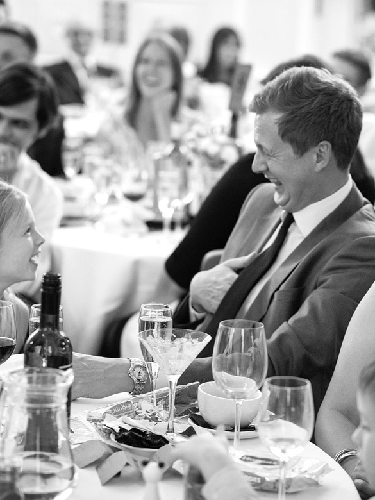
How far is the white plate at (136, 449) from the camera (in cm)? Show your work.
Edge pixels: (107, 441), (156, 452)
Physical size ≈ 8.0 cm
Apparent size = √((156 - 107)² + (452 - 441)²) = 50 px
Focal length ≈ 2180 px
Depth = focal length · physical size / apparent size = 2180 · 8.0 / 50 = 348.8 cm
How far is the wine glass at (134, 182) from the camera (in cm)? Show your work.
Edge pixels: (134, 164), (134, 201)
Physical size ≈ 10.7 cm
Apparent size = 201 - 164 = 37 px
Depth = focal length · physical size / apparent size = 2180 · 10.7 / 37 = 630.4 cm
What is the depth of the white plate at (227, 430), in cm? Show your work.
Edge pixels: (190, 425), (258, 433)
Physical size ≈ 11.4 cm
Apparent size = √((258 - 190)² + (433 - 425)²) = 68 px
Depth = focal length · physical size / apparent size = 2180 · 11.4 / 68 = 365.5 cm
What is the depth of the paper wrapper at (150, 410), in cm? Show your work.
Edge pixels: (86, 418), (200, 383)
Physical size ≈ 20.4 cm
Apparent size = √((200 - 86)² + (418 - 383)²) = 119 px
Depth = focal length · physical size / apparent size = 2180 · 20.4 / 119 = 373.7 cm
